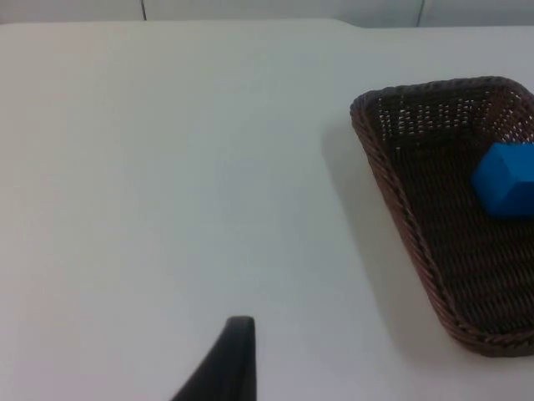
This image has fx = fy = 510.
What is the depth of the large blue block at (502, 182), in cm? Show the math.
Actual size ~ 7.1 cm
Opposite edges: (502, 143), (502, 218)
Apparent size = 218 - 143 = 75 px
Depth = focal length * actual size / apparent size = 510 * 7.1 / 75 = 48.3 cm
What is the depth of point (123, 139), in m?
0.568
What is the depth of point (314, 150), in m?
0.568
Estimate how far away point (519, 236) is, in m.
0.487
